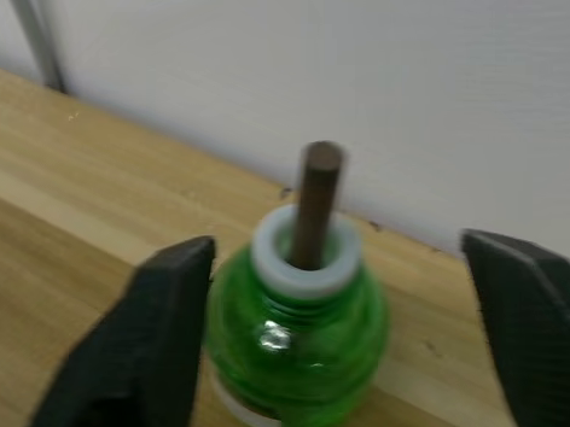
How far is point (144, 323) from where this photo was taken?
69mm

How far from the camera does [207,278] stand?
0.298 feet

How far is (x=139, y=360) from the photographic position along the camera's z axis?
2.53 inches

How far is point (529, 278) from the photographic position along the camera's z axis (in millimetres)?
75

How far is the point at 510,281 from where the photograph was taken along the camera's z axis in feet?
0.27

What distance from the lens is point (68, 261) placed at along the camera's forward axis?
0.17m

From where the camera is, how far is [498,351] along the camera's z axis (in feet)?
0.28
